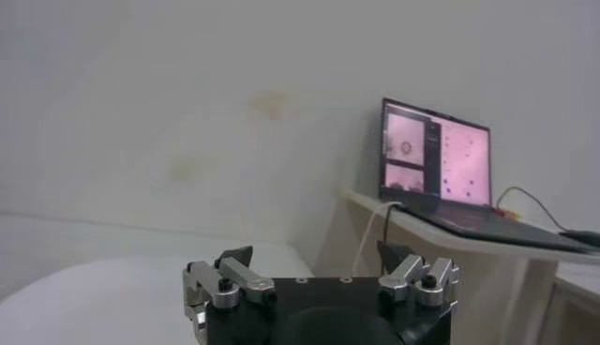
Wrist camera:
Of point <358, 312> and the laptop at <436, 159>, the one sitting further away is the laptop at <436, 159>.
Of point <555, 305> and point <35, 34>, the one sitting further away is point <555, 305>.
Of point <37, 176> and point <240, 277>, the one sitting further away is point <37, 176>.
Of point <562, 97> and point <131, 260>, the one sitting further away is point <562, 97>.
The vector from point <358, 312> to the laptop at <436, 159> has a length of 75.1 centimeters.
distance from point <35, 34> to point <562, 97> is roughly 144.0 centimeters
